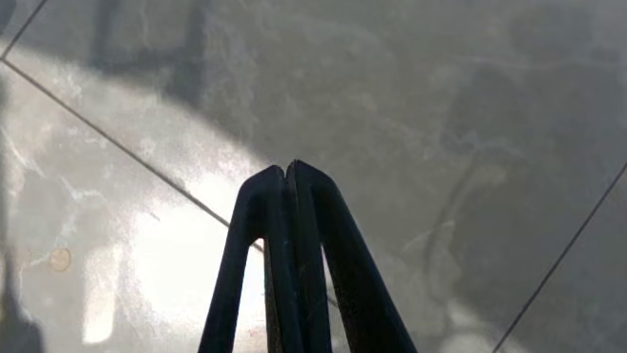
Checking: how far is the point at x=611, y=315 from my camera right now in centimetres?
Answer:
Roughly 62.6 centimeters from the viewpoint.
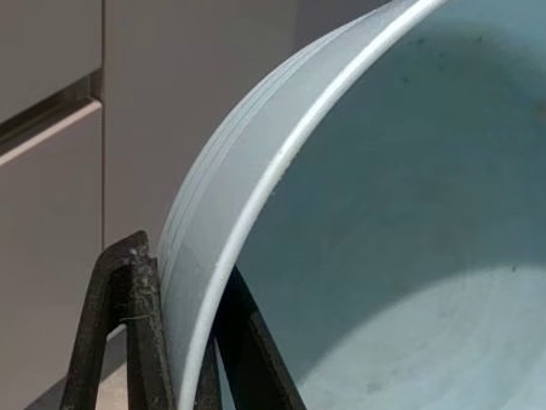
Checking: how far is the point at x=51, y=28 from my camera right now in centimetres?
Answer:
Roughly 56.8 centimeters from the viewpoint.
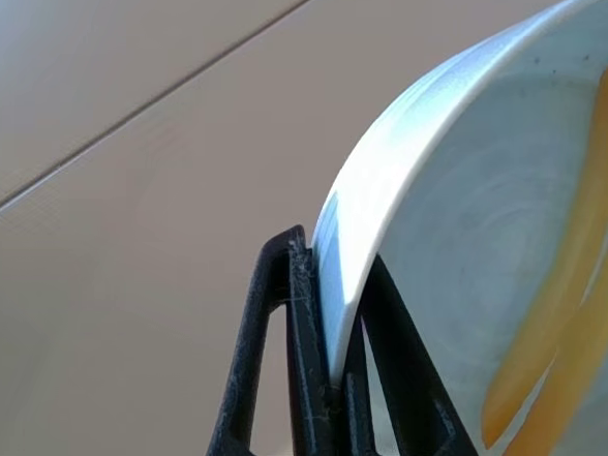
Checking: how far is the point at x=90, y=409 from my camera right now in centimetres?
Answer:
Roughly 35.3 centimeters from the viewpoint.
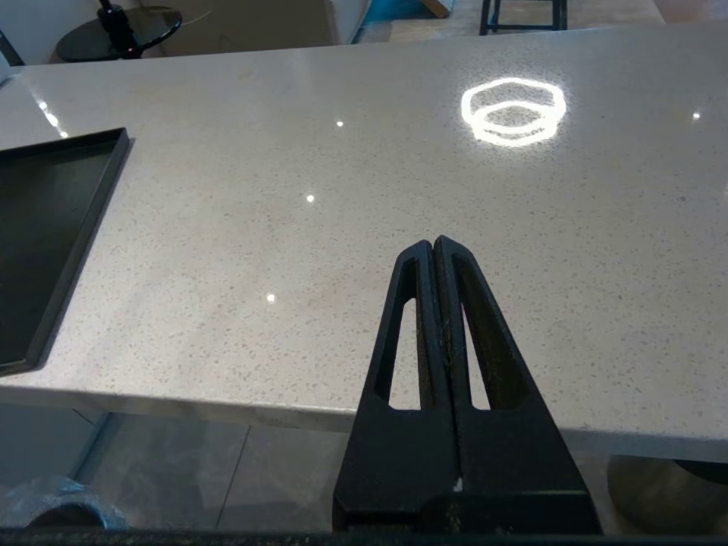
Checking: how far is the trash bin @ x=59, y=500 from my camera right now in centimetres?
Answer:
Roughly 89.3 centimeters from the viewpoint.
